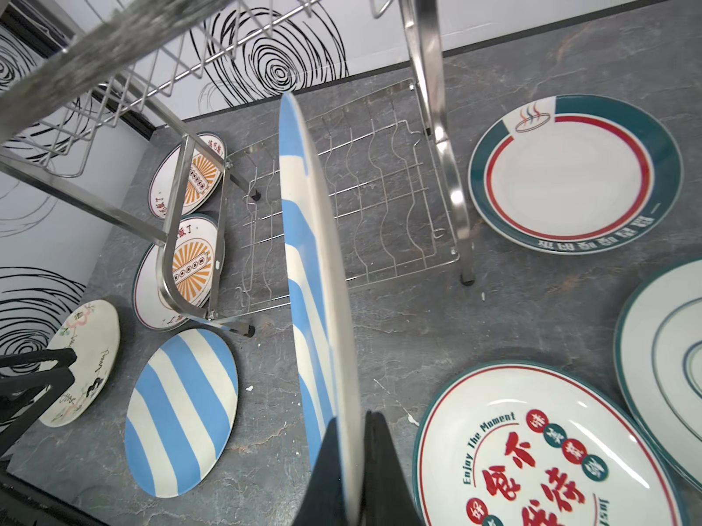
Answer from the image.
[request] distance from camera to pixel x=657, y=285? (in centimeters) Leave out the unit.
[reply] 26
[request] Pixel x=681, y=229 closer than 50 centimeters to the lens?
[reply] yes
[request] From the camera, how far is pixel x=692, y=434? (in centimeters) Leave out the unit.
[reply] 24
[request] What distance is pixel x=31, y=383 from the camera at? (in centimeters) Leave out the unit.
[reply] 25
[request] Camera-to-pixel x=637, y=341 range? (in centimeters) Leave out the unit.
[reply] 26
